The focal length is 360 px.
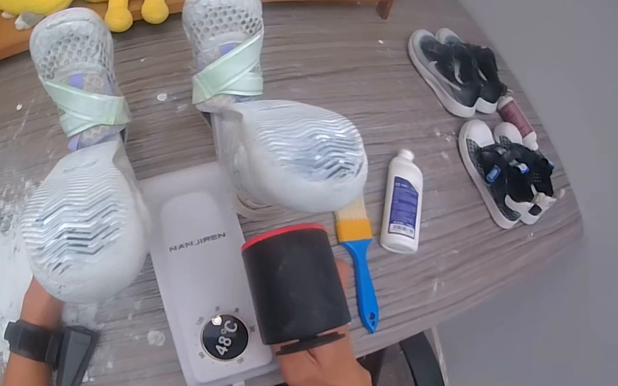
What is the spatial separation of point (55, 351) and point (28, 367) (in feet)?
0.117

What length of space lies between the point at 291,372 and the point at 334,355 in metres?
0.040

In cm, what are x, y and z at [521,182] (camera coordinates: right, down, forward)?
(32.4, -2.1, 48.2)

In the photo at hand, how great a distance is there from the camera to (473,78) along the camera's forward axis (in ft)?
1.887

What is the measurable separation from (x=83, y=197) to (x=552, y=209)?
72.8cm

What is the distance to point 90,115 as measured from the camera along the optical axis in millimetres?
259

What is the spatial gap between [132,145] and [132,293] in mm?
195

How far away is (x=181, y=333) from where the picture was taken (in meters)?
0.288

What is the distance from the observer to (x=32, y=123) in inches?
15.80

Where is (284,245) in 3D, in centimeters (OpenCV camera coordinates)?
(-1.4, 3.1, 21.3)

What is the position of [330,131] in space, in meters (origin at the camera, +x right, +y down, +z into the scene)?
(0.013, -0.035, 0.210)

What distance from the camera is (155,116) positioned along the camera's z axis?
45.0 cm

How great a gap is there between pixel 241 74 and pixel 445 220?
1.137 feet

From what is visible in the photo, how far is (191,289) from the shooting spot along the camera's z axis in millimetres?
304

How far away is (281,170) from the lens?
17.8 centimetres

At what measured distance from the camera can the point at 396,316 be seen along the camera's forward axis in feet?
1.387

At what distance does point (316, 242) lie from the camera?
0.728 feet

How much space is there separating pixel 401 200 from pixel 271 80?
0.839 feet
